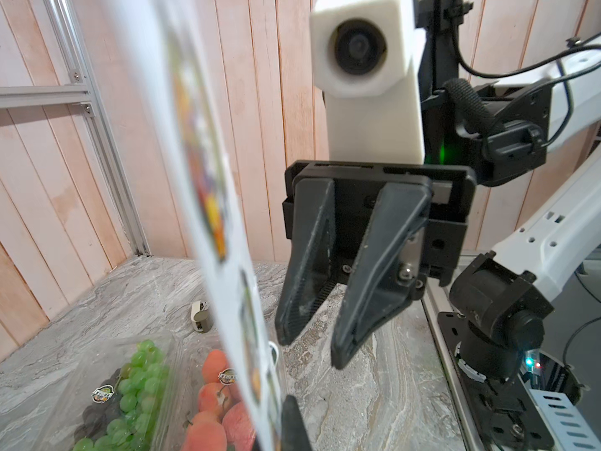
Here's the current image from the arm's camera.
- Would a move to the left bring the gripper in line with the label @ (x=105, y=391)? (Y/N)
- Y.
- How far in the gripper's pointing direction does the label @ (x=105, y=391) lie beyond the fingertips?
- Roughly 16.3cm.
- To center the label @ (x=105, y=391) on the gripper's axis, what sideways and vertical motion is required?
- Left 20.6cm, down 20.0cm.
